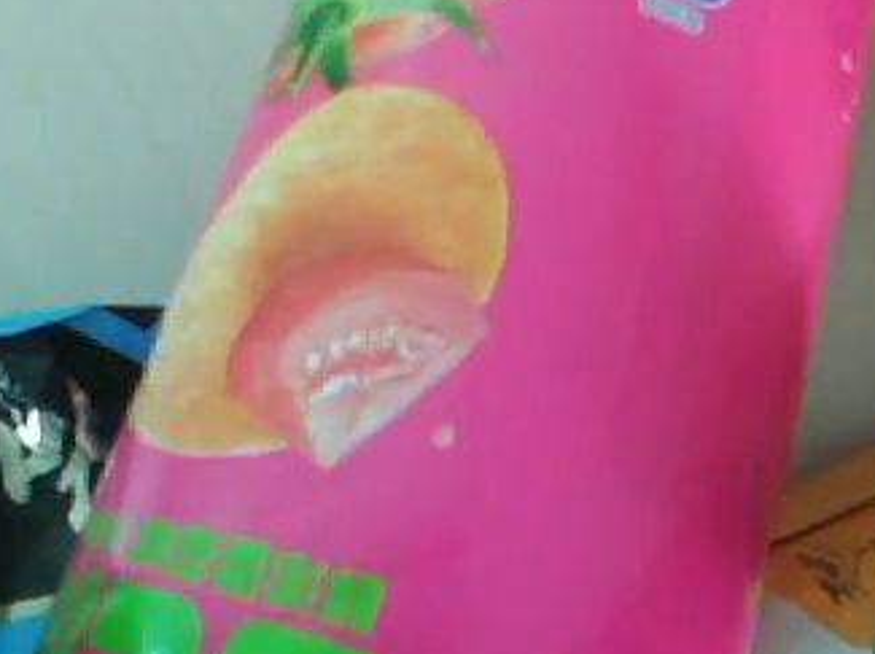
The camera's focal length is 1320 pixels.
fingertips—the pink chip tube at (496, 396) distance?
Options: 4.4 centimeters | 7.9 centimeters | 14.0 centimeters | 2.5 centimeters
2.5 centimeters
